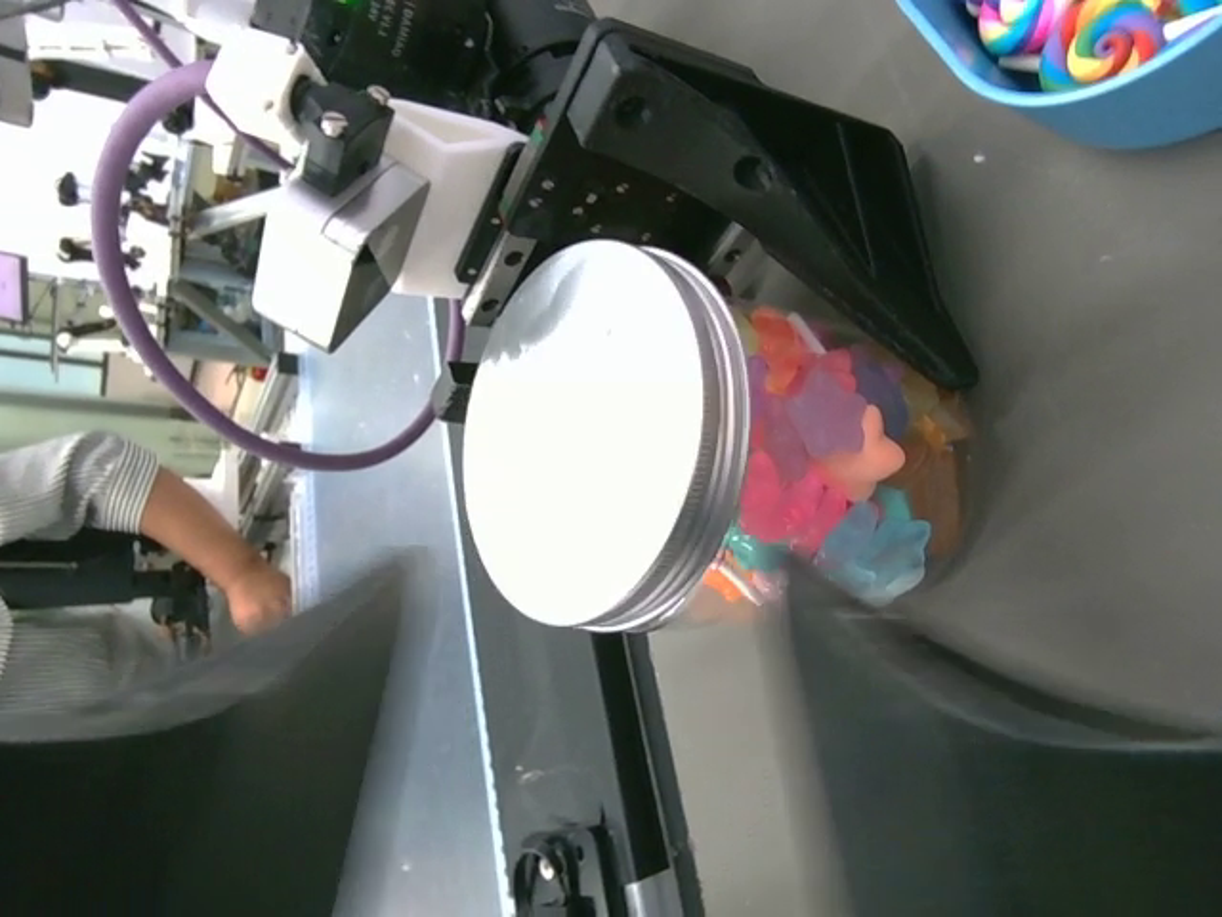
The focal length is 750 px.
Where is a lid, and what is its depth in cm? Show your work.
Position in the image: (604, 444)
Opposite edges: (592, 628), (619, 243)
Apparent size = sqrt((619 - 592)**2 + (628 - 243)**2) = 386 px
Real size ~ 8.1 cm
Distance from the camera = focal length * real size / apparent size = 750 * 8.1 / 386 = 15.7 cm
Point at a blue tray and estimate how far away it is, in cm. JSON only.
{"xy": [1165, 104], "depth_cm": 14.4}
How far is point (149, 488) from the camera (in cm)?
87.4
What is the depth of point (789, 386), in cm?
17.0
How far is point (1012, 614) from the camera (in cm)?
19.0
